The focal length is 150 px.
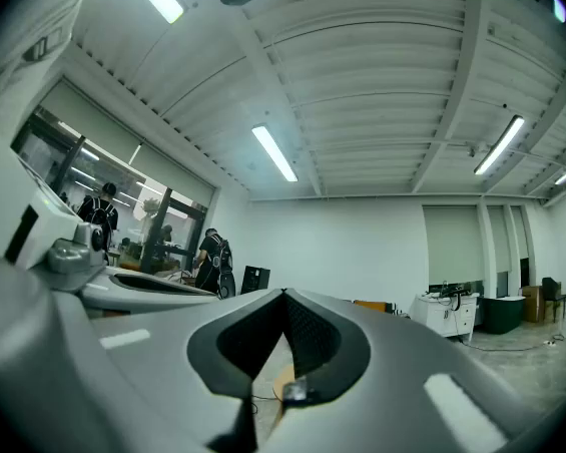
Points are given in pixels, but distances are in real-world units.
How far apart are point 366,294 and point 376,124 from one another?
8.582 ft

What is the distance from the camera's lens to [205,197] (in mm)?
2904

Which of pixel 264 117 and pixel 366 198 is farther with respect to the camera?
pixel 366 198

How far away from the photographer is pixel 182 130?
183.2 cm

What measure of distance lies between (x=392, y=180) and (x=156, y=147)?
161.82 inches

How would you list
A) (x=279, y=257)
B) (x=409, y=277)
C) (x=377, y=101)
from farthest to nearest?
(x=279, y=257)
(x=409, y=277)
(x=377, y=101)

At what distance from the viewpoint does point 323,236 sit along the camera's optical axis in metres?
2.936

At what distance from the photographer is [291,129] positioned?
5.553ft

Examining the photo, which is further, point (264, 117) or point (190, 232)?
point (190, 232)

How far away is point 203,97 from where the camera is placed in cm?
130.8

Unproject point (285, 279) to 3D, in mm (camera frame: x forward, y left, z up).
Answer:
(2992, -39, -1066)

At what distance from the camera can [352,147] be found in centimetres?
184.7

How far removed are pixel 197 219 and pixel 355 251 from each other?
3.125m

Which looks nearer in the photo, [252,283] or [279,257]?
[252,283]

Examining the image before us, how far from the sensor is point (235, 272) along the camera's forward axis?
3.437 meters

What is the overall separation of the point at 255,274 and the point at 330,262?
142.1cm

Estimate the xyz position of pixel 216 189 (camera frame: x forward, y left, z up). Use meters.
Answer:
(3.019, 1.415, 0.767)

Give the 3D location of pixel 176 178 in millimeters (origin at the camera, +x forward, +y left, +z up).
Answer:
(2273, 1878, 811)

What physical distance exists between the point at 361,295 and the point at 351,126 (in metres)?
2.641

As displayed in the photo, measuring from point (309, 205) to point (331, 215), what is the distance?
0.533 meters

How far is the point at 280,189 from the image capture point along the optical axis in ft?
11.281

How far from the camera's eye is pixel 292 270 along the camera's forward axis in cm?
299.2

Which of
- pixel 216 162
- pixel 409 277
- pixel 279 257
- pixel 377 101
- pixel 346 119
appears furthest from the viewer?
pixel 279 257
